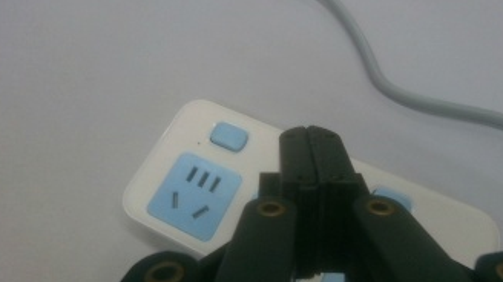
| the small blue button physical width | 13 millimeters. |
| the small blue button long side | 18 millimeters. |
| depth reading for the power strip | 157 millimeters. |
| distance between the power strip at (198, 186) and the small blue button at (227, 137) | 28 millimeters. |
